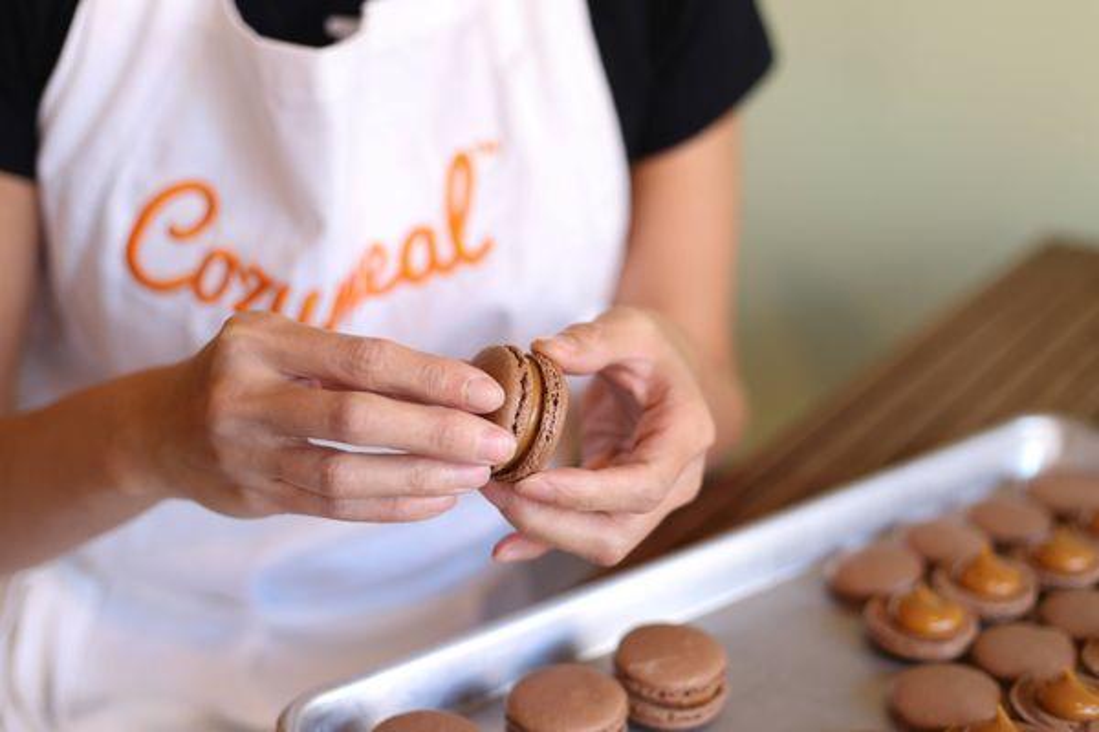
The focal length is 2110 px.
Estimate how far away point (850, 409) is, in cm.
101.7
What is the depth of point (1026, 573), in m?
0.85
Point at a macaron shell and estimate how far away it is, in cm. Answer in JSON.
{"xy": [544, 423], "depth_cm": 71.7}
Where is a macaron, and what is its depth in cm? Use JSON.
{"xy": [526, 407], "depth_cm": 71.1}
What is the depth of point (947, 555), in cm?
86.0
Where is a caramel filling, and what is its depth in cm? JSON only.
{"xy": [927, 613], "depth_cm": 80.9}
